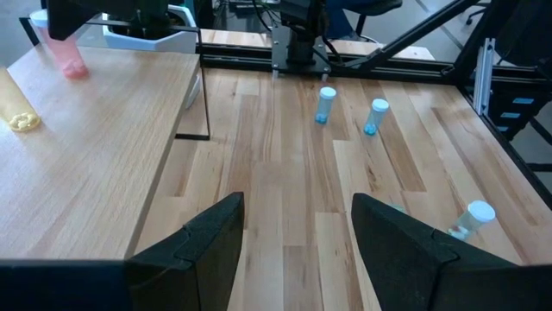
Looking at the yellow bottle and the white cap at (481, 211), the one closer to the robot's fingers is the yellow bottle.
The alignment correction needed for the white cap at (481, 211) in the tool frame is 23.2 cm right and 11.7 cm down.
